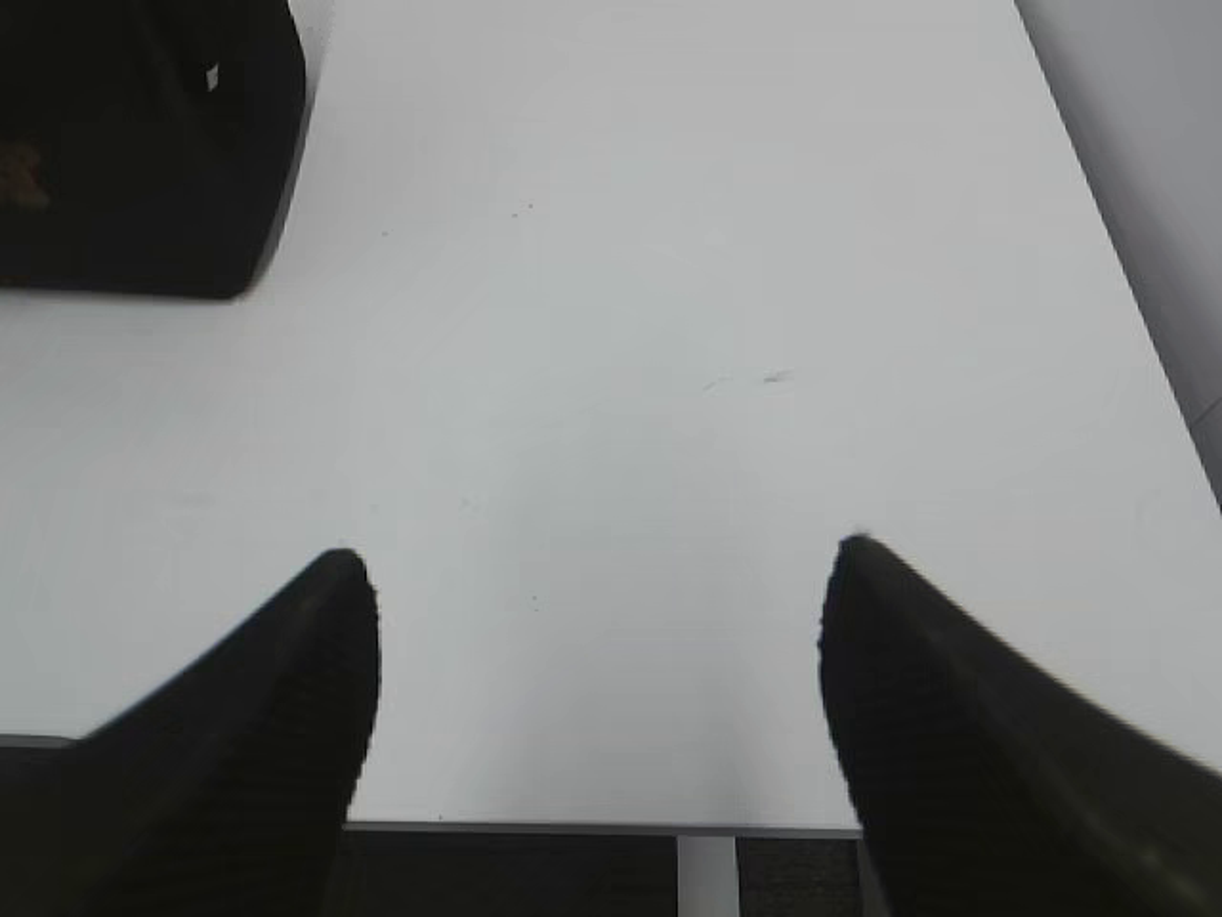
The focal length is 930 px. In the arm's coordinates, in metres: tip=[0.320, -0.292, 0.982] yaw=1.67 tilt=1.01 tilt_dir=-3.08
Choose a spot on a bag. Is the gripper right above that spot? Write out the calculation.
Bag: at (132, 132)
Spot straight below the gripper: (563, 874)
Offset right in the picture ≈ -0.163 m
Offset up in the picture ≈ 0.239 m
Picture right, in the arm's axes = (cos(yaw), sin(yaw)) = (cos(1.67), sin(1.67)) = (-0.099, 0.995)
Picture up, in the arm's axes = (-sin(yaw), cos(yaw)) = (-0.995, -0.099)
Move = offset right · picture right + offset up · picture up = -0.163 · (-0.099, 0.995) + 0.239 · (-0.995, -0.099) = (-0.222, -0.186) m
Target = tip + move = (0.320, -0.292) + (-0.222, -0.186) = (0.098, -0.478) m
Length of the move = √((-0.222)² + (-0.186)²) = 0.290 m
Lined up (within 0.02 m)? 0.290 ≥ 0.02, so no
